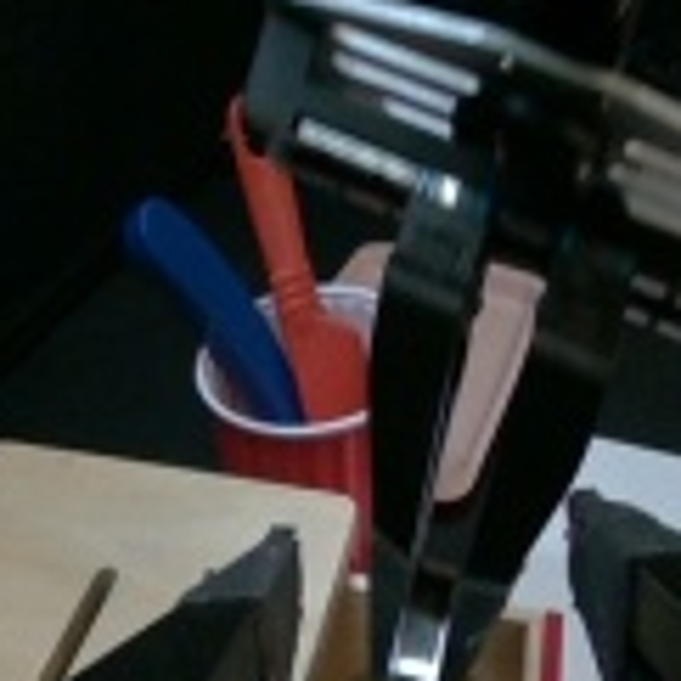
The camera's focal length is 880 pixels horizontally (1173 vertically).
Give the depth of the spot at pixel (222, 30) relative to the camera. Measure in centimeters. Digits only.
83.0
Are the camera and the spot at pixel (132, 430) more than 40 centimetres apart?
Yes.
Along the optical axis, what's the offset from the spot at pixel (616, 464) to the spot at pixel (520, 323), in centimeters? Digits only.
12.4
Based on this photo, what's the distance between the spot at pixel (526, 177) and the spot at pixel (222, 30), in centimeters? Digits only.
67.5
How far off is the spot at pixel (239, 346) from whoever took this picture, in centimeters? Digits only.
35.5
